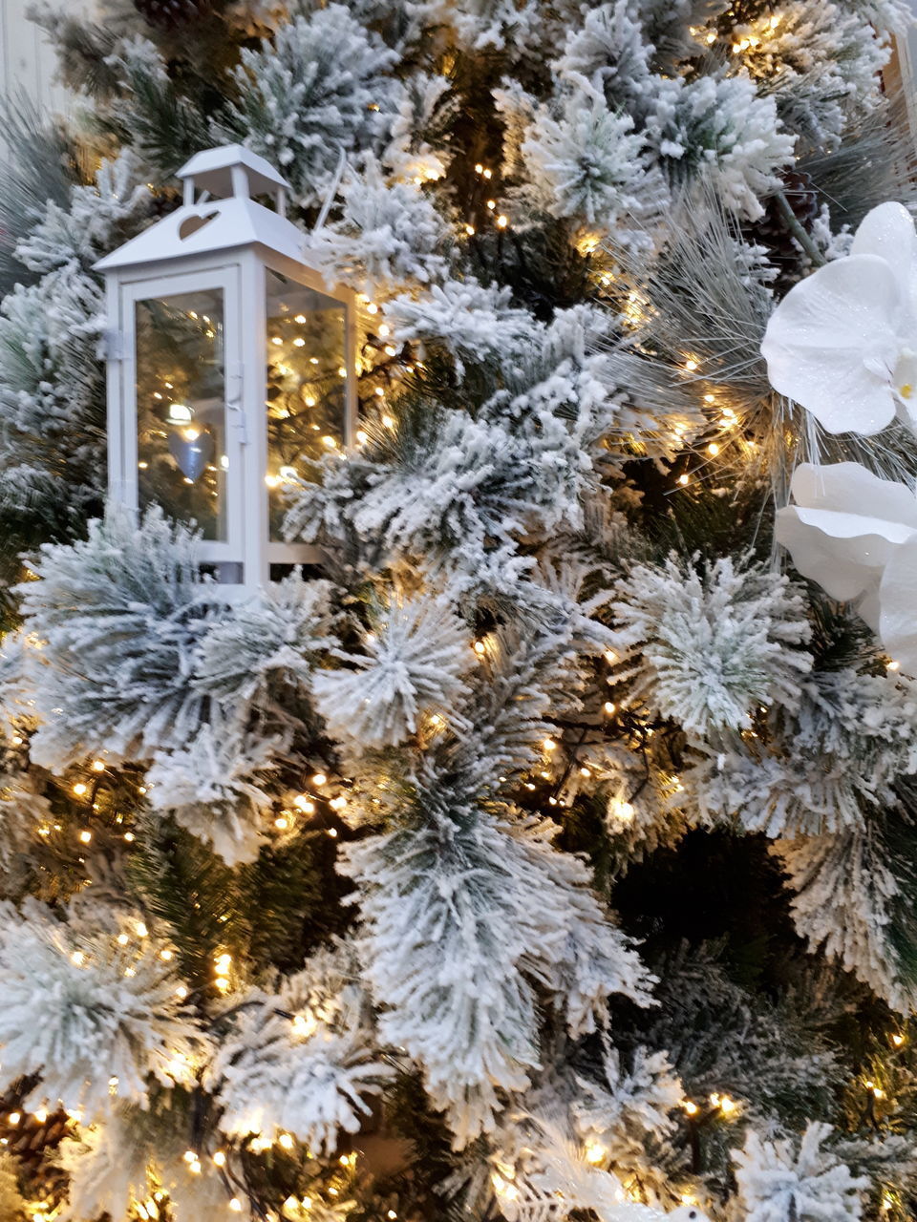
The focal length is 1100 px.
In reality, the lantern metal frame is 13 cm wide.
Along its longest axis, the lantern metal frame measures 23 cm.
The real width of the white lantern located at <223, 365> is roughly 13 cm.
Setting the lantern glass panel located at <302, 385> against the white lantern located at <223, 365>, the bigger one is the white lantern.
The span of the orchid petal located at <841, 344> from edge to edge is 8 cm.
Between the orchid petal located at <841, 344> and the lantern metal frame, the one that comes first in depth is the orchid petal.
